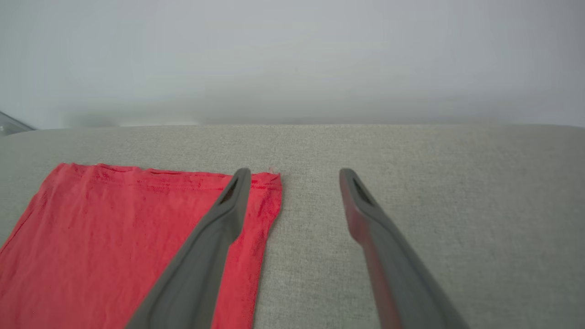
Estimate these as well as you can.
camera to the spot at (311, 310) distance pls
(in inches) About 6.5 in.
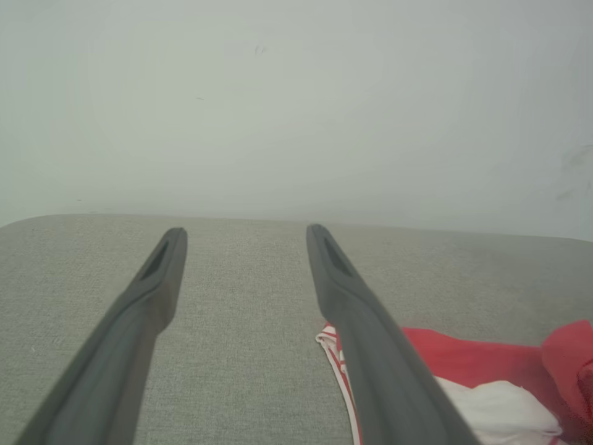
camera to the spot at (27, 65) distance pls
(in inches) About 18.7 in.
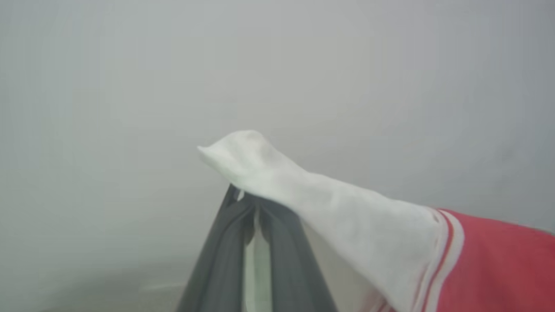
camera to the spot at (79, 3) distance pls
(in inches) About 14.3 in.
